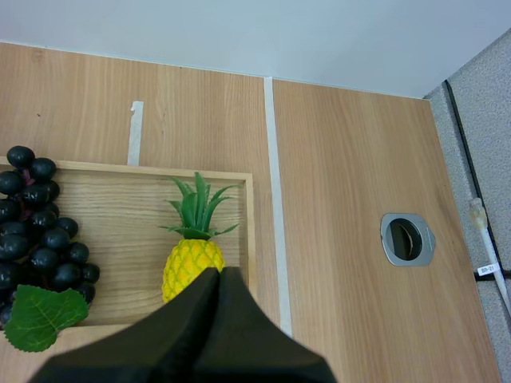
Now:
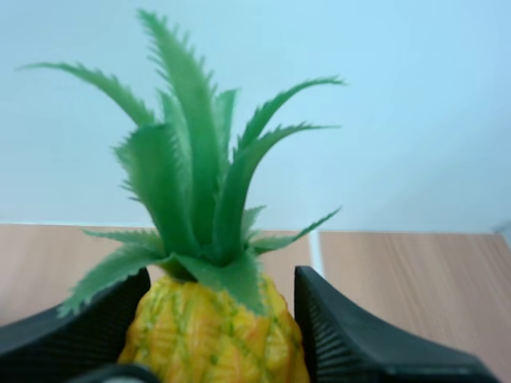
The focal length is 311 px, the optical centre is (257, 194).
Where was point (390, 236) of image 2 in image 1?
[337, 91]
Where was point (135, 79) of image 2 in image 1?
out of view
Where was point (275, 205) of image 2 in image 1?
[234, 39]
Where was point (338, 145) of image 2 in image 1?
out of view
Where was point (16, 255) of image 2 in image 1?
out of view
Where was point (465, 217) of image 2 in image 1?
[403, 76]
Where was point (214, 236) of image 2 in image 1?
moved
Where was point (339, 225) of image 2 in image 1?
[293, 73]
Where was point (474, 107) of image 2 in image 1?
out of view
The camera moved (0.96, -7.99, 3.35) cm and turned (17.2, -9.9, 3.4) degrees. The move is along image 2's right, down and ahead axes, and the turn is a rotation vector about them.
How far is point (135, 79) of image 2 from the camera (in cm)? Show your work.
Same point in image 1: out of view, so can't triangulate
Estimated depth ≈ 22.1 cm
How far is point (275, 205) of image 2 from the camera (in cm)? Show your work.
Same point in image 1: (234, 39)
Lens distortion: small
Without the rotation = (234, 39) rotated by (-17.2, 9.9, -3.4) degrees = (282, 143)
Shift in y = 143 - 205 = -62 px
Pixels from centre = 143 - 194 = -51 px
Depth = (focal length * move down - pixels from centre * move ahead) / shift = (311 * (-7.99) - (-51) * 3.35) / (-62) = (-2484.89 - (-170.85)) / (-62) = -2314.04 / (-62) = 37.3 cm
